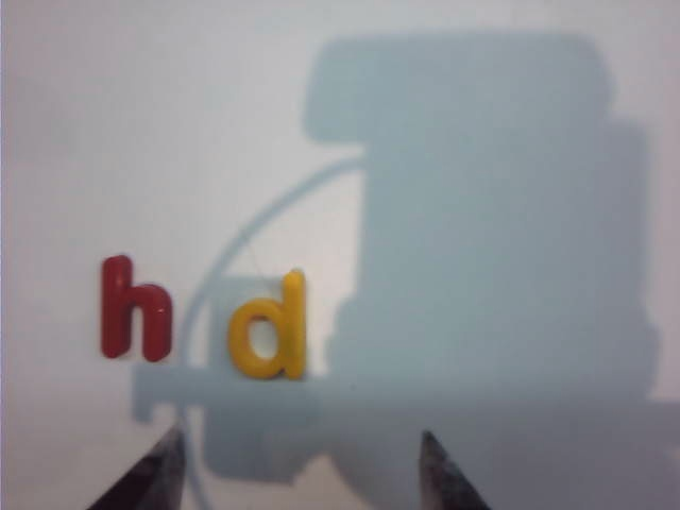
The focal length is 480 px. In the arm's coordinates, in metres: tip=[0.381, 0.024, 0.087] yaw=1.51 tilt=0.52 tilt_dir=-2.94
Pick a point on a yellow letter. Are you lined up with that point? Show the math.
Yellow letter: at (287, 316)
Where the gripper would land: (345, 365)
Error right in the picture ≈ -0.017 m
Error up in the picture ≈ 0.015 m
Picture right, in the arm's axes = (cos(yaw), sin(yaw)) = (cos(1.51), sin(1.51)) = (0.061, 0.998)
Picture up, in the arm's axes = (-sin(yaw), cos(yaw)) = (-0.998, 0.061)
Move = error right × picture right + error up × picture up = -0.017 × (0.061, 0.998) + 0.015 × (-0.998, 0.061) = (-0.016, -0.016) m
New position = tip + move = (0.381, 0.024) + (-0.016, -0.016) = (0.365, 0.008) m
Length of the move = √((-0.016)² + (-0.016)²) = 0.023 m
Lined up (within 0.02 m)? 0.023 ≥ 0.02, so no
